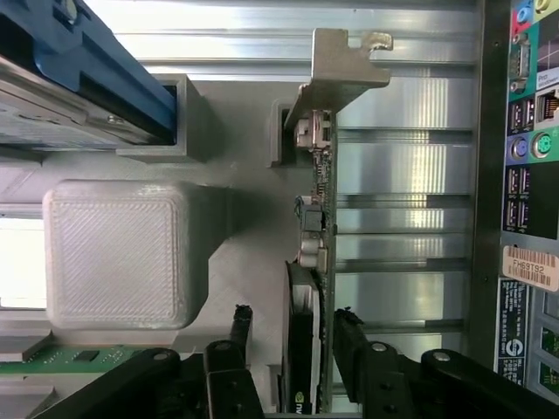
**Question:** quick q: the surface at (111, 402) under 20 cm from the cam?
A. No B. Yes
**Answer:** B. Yes

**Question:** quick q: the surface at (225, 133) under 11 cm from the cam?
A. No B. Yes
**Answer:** A. No

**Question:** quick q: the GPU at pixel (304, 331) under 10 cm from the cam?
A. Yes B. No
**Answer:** B. No

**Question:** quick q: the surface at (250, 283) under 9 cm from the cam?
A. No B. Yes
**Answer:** A. No

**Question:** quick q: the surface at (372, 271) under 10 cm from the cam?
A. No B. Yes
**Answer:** A. No

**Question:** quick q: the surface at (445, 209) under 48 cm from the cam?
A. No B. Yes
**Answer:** B. Yes

